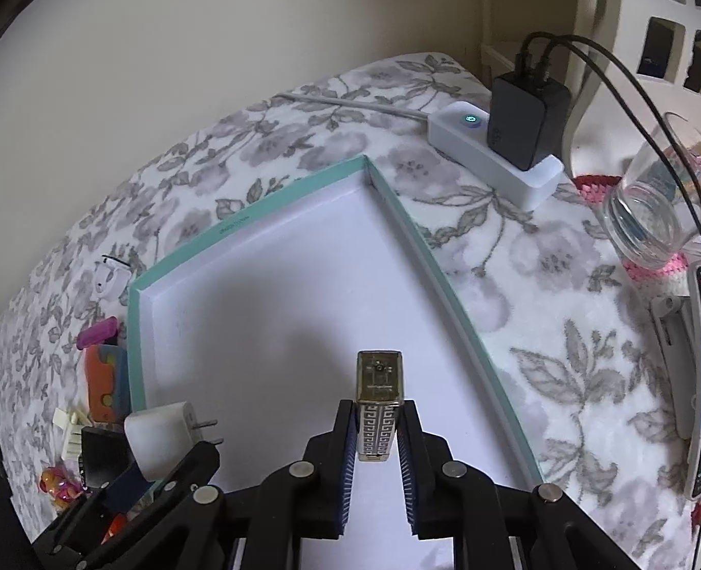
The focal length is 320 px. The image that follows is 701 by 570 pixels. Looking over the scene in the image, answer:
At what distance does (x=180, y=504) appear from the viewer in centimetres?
5.6

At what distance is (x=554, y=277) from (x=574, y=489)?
0.453 ft

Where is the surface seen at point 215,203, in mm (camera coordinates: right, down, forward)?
(-134, -84, 288)

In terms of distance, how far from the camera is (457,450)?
0.15 m

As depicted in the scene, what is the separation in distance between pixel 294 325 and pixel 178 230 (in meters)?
0.18

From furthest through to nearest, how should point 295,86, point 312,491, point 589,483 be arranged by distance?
1. point 295,86
2. point 589,483
3. point 312,491

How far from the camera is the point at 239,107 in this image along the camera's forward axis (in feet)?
1.24

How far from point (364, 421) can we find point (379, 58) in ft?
1.52

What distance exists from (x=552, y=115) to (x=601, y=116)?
101 millimetres

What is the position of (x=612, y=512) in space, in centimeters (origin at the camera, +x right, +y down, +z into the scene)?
(16.0, 13.3, 10.2)

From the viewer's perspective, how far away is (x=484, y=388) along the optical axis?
16.0cm

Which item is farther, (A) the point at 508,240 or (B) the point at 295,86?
(B) the point at 295,86

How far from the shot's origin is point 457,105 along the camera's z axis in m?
0.24

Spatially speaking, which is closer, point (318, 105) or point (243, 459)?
point (243, 459)

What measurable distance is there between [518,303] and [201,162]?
1.210 ft

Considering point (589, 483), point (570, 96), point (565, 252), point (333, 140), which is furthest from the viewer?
point (333, 140)

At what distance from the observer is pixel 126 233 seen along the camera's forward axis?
322mm

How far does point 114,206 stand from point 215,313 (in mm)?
329

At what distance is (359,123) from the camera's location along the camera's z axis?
0.29 meters

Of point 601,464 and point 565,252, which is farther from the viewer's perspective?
point 565,252

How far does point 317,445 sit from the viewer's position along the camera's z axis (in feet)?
0.29

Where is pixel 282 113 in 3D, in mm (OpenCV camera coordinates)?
(-86, -213, 341)

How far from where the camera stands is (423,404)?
16.4 centimetres
